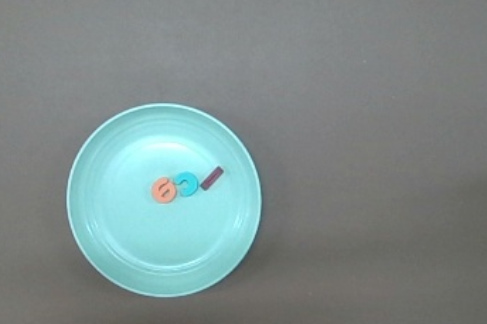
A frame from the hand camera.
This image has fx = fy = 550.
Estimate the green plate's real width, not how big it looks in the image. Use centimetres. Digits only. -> 19.7
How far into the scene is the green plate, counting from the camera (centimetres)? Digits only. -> 57.9
